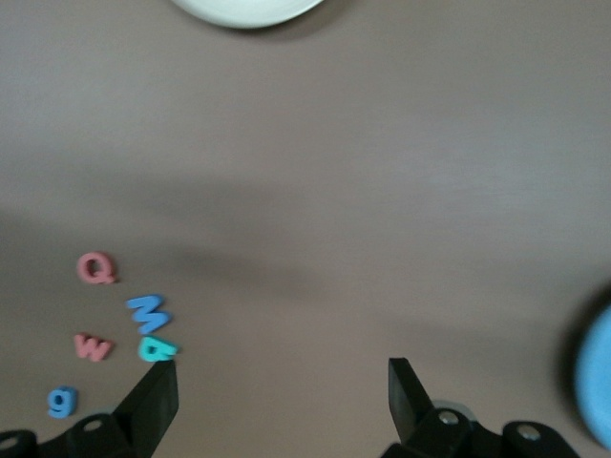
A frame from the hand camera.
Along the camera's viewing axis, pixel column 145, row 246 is 37cm out.
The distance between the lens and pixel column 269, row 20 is 31cm.
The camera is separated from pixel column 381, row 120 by 34cm.
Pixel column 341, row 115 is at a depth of 34cm.
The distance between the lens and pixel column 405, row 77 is 33cm.
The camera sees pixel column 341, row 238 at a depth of 35cm.
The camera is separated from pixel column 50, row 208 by 37cm.
